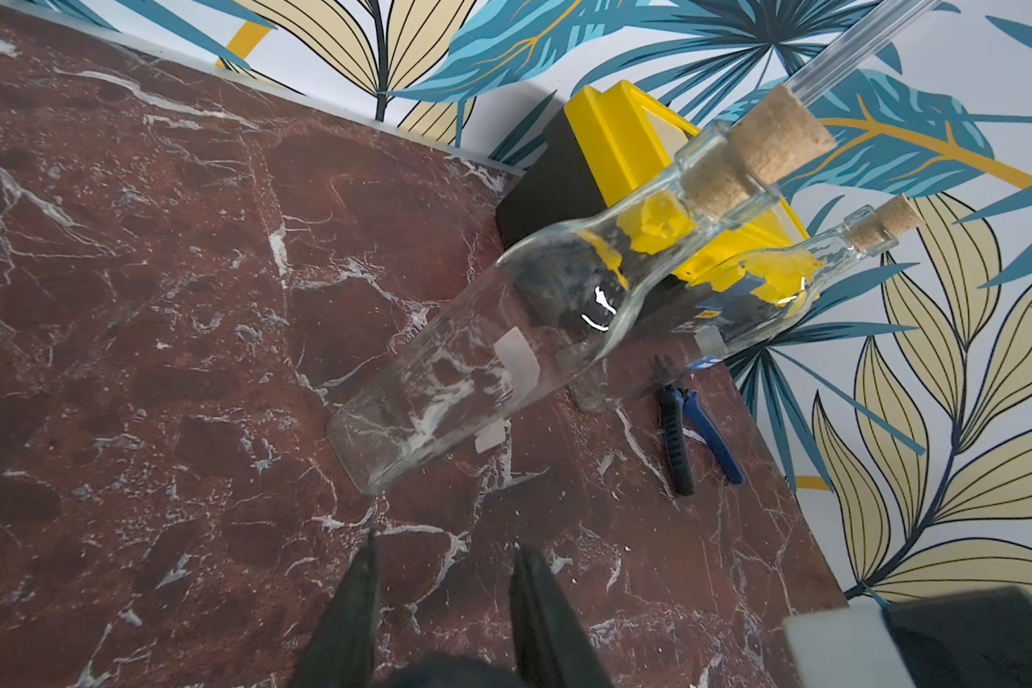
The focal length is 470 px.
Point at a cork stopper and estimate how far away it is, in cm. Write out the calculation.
Position in the image: (777, 138)
Edge pixels: (729, 132), (775, 182)
Apparent size = √((775 − 729)² + (182 − 132)²) = 68 px
True size ≈ 1.9 cm
Distance = focal length × true size ÷ apparent size = 470 × 1.9 ÷ 68 = 13.1 cm
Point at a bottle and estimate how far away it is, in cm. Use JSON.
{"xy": [547, 309], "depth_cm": 17.8}
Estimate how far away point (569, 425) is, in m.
0.44
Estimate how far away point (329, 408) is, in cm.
31.2
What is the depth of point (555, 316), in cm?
17.8
